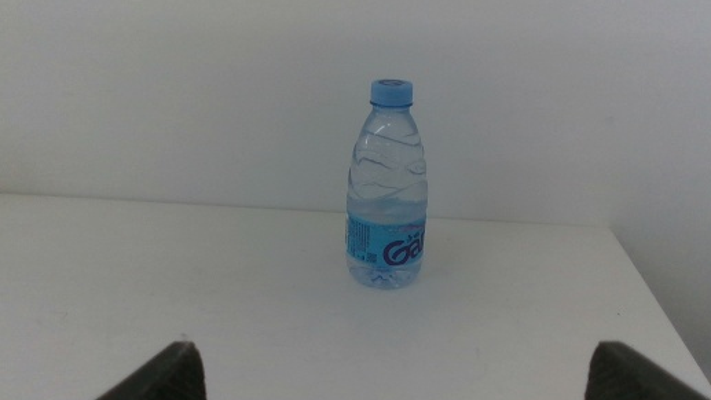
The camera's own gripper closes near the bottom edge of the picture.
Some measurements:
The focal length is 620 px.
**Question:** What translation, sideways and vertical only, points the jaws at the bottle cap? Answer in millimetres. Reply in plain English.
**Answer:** 15mm to the right and 6mm up, then it's aligned.

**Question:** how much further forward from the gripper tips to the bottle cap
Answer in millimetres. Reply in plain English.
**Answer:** Approx. 372mm.

